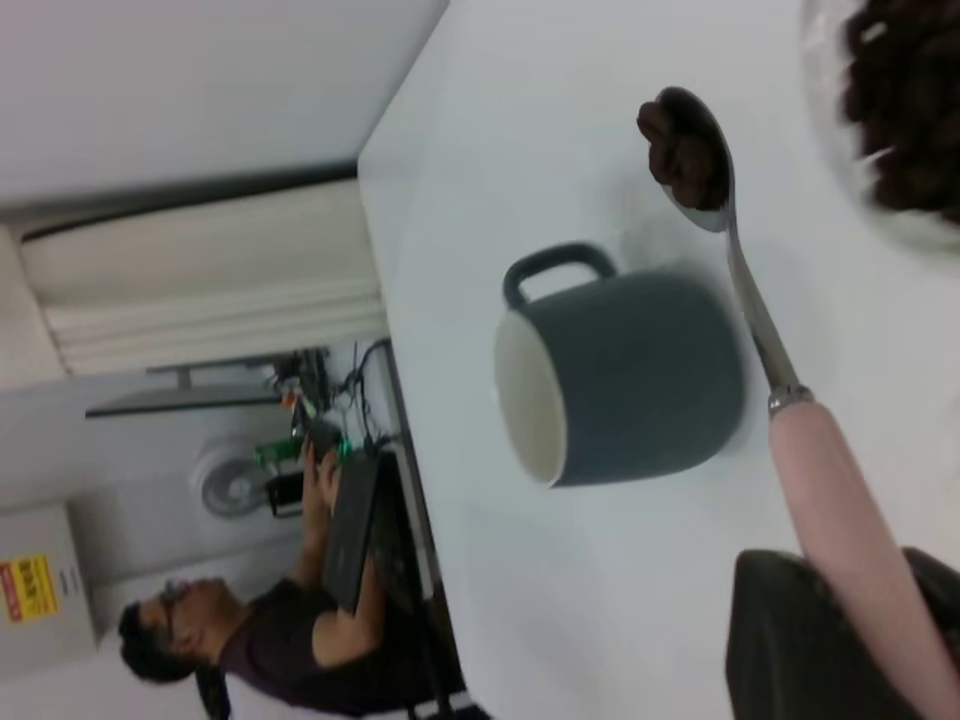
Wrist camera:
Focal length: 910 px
If someone slid the grey cup over to the handle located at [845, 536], would it travel up or down in the frame?
A. down
B. up
A. down
Which way sideways should the handle move so that it sits halfway across the photo horizontally?
A. right
B. left
B. left
Is the grey cup too wide for gripper fingers that max out at 20 cm?
A. Yes
B. No
B. No
To get to the handle, which way along the depth axis does the grey cup move, closer to the camera or farther from it?
A. closer
B. farther
A. closer
